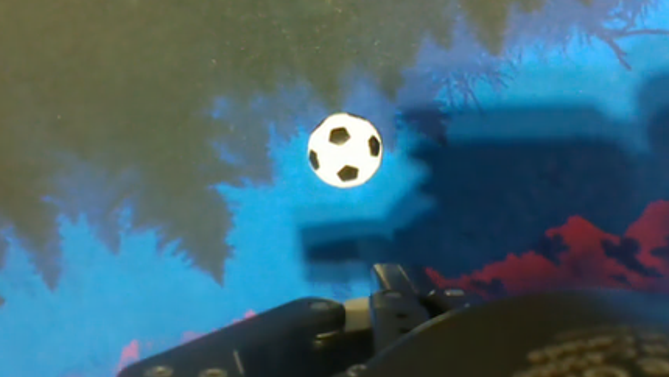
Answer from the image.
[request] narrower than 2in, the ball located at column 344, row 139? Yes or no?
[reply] Yes
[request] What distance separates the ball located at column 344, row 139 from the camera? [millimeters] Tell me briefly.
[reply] The ball located at column 344, row 139 appears at a camera distance of 329mm.
